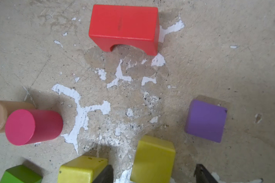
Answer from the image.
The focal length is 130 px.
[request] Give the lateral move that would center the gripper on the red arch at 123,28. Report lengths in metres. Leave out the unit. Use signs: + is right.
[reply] -0.025
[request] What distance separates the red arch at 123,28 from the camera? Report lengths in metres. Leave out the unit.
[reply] 0.114
